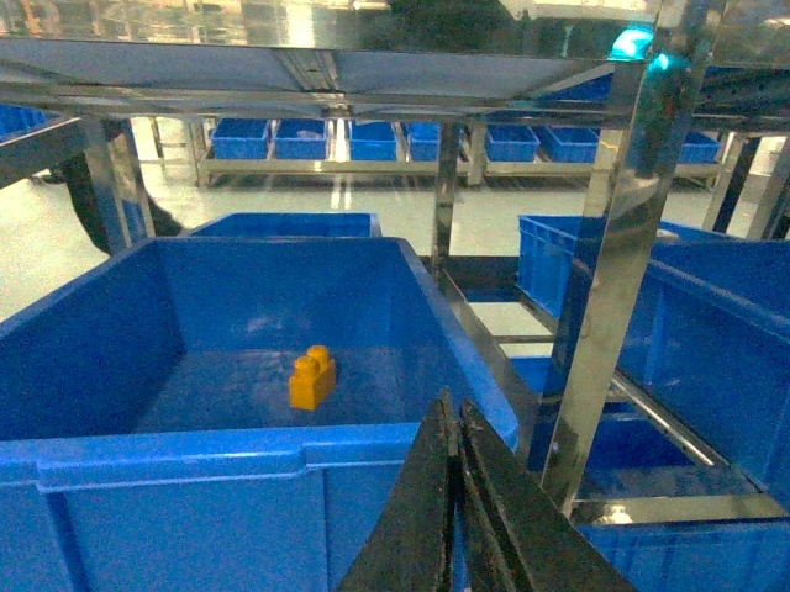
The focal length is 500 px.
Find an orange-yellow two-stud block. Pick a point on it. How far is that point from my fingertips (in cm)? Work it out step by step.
Where the fingertips would meet: pixel (448, 420), depth ≈ 10.0 cm
Orange-yellow two-stud block: pixel (314, 379), depth ≈ 57.0 cm
Forward = object depth - fingertip depth = 57.0 - 10.0 = 47.0 cm
Right of the fingertips ≈ -11.3 cm
Down from the fingertips ≈ 5.8 cm
Distance = sqrt(forward^2 + right^2 + down^2) = sqrt(47.0^2 + (-11.3)^2 + 5.8^2) = 48.7 cm
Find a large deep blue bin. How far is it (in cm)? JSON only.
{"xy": [253, 225], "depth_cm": 110.5}
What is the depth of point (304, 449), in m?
0.242
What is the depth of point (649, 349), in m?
0.649
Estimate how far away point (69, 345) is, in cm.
44.2
